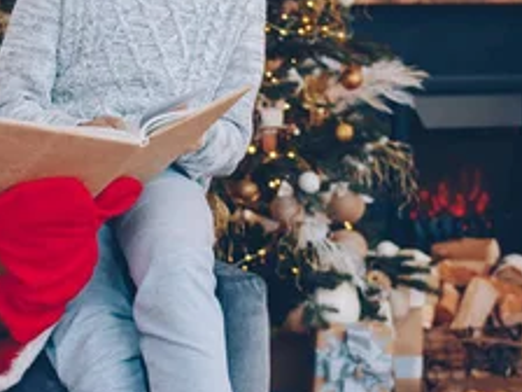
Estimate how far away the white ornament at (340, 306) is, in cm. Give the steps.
Edge pixels: (316, 302), (360, 302)
Physical size ≈ 10.1 cm
Size in pixels = 360 − 316 = 44 px
Focal length ≈ 1590 px
Depth = focal length × physical size ÷ size in pixels = 1590 × 10.1 ÷ 44 = 365.0 cm
